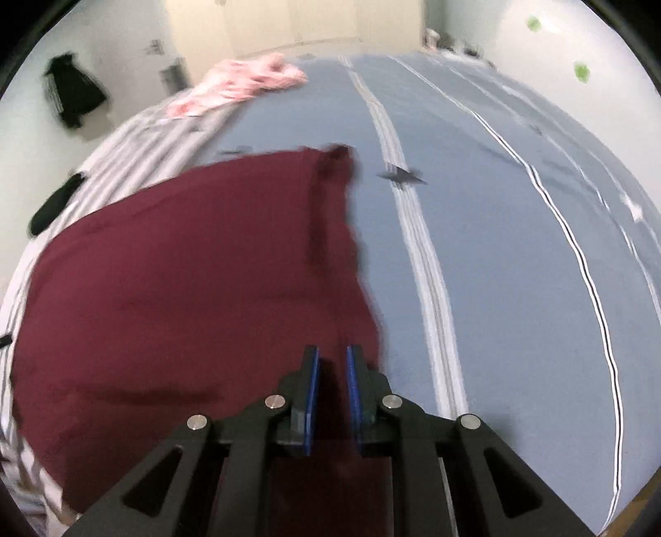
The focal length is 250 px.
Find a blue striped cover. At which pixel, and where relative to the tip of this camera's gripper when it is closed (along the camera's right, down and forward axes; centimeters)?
(496, 247), offset (12.7, -6.7, 3.7)

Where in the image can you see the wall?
[72, 92]

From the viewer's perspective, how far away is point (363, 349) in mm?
140

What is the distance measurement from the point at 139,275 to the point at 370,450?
22.4cm

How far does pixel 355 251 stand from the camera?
17.5 cm

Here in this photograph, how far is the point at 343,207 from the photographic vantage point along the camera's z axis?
0.20 metres

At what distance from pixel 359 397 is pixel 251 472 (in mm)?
44

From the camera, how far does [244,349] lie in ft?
0.48

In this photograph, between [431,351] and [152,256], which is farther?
[152,256]

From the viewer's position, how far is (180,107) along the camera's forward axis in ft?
1.55

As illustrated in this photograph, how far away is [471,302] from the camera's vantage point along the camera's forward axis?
14.7cm

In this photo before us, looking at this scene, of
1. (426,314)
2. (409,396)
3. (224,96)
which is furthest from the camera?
(224,96)

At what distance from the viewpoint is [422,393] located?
0.12 m

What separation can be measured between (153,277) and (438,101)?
49.6 cm

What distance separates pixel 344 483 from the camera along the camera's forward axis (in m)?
0.10

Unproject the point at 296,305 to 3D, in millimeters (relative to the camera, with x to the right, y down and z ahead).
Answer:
(-22, 12, 159)

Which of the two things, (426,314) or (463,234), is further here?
(463,234)

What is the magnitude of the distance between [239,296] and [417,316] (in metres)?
0.12

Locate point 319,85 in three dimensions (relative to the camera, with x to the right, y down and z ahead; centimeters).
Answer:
(-2.6, -42.9, 41.8)
